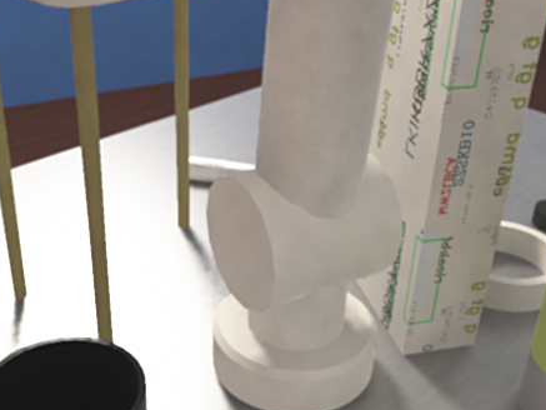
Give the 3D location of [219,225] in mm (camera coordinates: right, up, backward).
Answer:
(-32, -12, -462)

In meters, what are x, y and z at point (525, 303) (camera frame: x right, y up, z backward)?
(0.183, -0.071, -0.574)

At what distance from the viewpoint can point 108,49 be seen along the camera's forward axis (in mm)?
2753

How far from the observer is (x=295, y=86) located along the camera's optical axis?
38.8cm

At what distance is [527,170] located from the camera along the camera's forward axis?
0.783m

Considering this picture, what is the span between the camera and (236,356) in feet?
1.538

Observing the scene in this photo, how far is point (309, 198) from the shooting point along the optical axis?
0.419 meters

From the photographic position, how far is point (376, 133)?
0.536 meters

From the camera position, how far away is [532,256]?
2.078 ft

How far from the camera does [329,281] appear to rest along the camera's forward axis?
44.5cm

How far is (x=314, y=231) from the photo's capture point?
0.423 m
